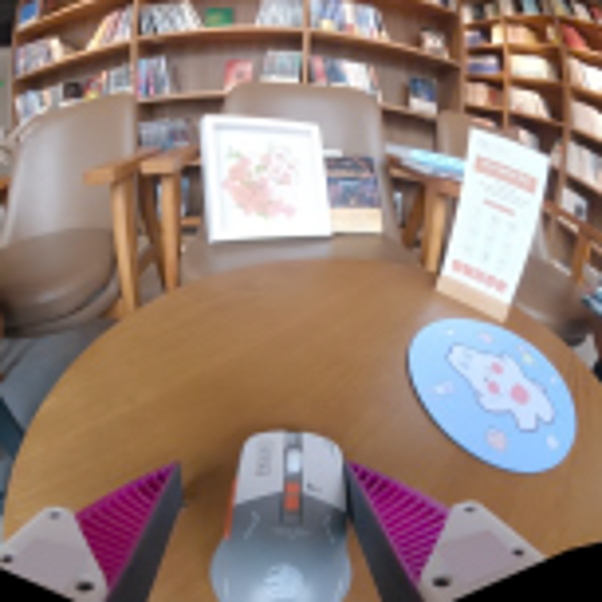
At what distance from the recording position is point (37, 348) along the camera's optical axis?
98.4 cm

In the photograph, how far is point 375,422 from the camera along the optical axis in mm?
240

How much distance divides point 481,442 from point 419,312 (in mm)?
178

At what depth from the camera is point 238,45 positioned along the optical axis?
1.523m

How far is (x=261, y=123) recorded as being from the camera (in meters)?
0.705

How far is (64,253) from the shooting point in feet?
2.209

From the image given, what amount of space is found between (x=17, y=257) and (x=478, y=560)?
987mm

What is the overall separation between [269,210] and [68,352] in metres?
0.865

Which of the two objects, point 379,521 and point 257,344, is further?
point 257,344

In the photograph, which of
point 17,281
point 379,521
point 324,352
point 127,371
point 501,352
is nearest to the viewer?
point 379,521

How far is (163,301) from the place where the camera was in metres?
0.352

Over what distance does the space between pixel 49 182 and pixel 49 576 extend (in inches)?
43.03

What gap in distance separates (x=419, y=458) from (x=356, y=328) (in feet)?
0.497

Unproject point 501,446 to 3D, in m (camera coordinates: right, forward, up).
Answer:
(0.164, 0.222, -0.109)

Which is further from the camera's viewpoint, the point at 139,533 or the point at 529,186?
the point at 529,186

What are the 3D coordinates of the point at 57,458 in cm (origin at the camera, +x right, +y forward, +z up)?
(-16.7, 17.4, -10.5)

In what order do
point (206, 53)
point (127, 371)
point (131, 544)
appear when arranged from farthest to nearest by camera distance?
point (206, 53), point (127, 371), point (131, 544)

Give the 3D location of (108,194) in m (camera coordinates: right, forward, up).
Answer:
(-0.526, 0.825, 0.314)

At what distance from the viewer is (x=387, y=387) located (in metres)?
0.273

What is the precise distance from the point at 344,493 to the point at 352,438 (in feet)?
0.296

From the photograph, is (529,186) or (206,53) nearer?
(529,186)

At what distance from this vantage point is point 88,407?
0.218m

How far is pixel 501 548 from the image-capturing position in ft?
0.213
